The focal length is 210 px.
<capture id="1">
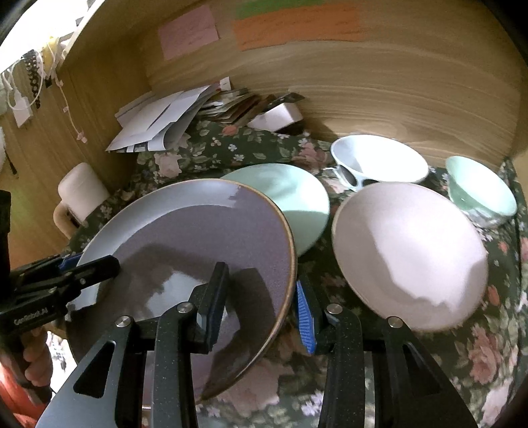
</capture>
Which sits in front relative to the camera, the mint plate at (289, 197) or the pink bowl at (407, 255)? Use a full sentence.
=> Measured from the camera, the closer of the mint plate at (289, 197) and the pink bowl at (407, 255) is the pink bowl.
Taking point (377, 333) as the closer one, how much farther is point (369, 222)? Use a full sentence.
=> Along the optical axis, point (369, 222) is offset behind point (377, 333) by 12.8 cm.
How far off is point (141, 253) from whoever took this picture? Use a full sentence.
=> From where the picture was taken, point (141, 253) is about 15.3 cm away.
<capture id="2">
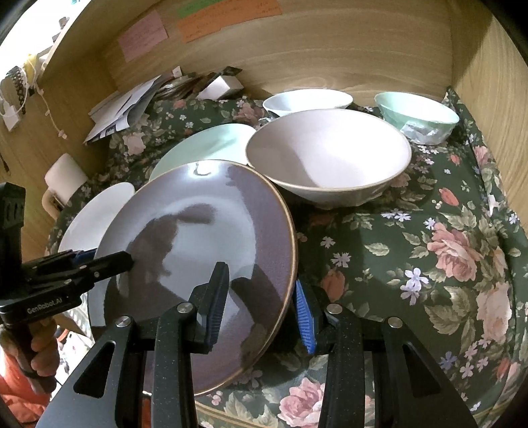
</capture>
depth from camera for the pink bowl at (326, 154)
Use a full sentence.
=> The picture puts the pink bowl at (326, 154) at a depth of 22.6 cm.
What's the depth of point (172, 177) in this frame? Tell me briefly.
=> Point (172, 177) sits 18.1 cm from the camera.
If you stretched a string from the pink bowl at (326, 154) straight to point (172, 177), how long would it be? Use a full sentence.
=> The estimated distance from point (172, 177) to the pink bowl at (326, 154) is 16.9 cm.
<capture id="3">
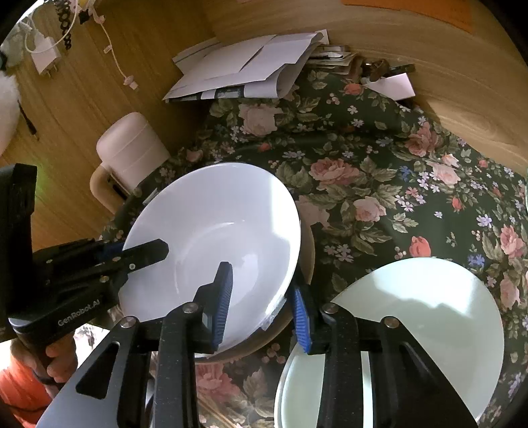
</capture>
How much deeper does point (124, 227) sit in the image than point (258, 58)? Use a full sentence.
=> The depth gap between point (258, 58) and the farther point (124, 227) is 3.6 cm.
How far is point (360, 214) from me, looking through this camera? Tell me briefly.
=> Point (360, 214) appears at a camera distance of 19.5 cm.
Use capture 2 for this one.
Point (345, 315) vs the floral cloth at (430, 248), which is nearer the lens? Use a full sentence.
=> Looking at point (345, 315) and the floral cloth at (430, 248), what sits nearer the lens is point (345, 315).
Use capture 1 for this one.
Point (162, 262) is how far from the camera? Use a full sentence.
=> The estimated depth of point (162, 262) from the camera is 14.3 cm.
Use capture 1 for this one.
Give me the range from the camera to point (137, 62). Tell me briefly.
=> Point (137, 62) appears at a camera distance of 32.0 cm.
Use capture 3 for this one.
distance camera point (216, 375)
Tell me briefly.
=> Point (216, 375) lies at roughly 13.5 cm from the camera.
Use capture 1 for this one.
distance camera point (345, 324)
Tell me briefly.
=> Point (345, 324) lies at roughly 6.4 cm from the camera.
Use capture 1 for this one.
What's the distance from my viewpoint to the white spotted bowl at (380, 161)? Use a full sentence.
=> The distance between the lens and the white spotted bowl at (380, 161) is 28.4 cm.
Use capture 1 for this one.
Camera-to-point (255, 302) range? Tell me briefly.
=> Point (255, 302) has a depth from the camera of 10.1 cm.
